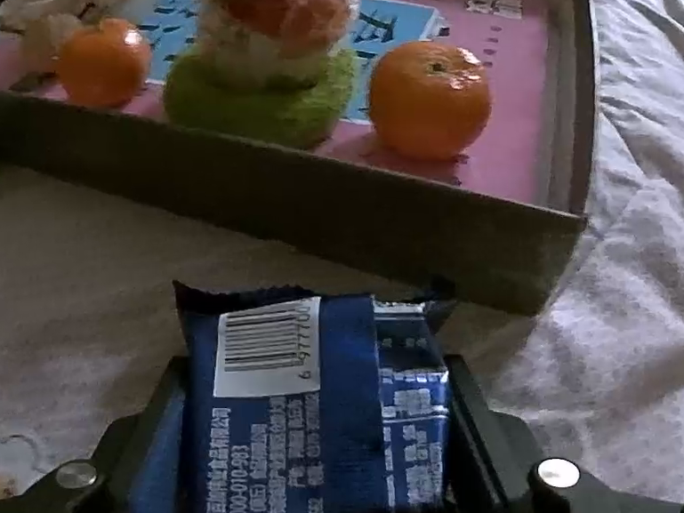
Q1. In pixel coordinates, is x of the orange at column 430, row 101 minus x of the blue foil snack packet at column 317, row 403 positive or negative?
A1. Positive.

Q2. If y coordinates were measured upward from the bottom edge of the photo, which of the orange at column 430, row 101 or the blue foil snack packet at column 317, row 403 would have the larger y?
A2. The orange.

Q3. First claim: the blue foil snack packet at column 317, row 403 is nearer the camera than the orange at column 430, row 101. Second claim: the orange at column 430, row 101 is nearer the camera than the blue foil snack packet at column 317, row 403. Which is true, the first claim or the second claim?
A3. The first claim.

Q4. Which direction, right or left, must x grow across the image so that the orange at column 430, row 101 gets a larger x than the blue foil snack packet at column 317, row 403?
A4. Right.

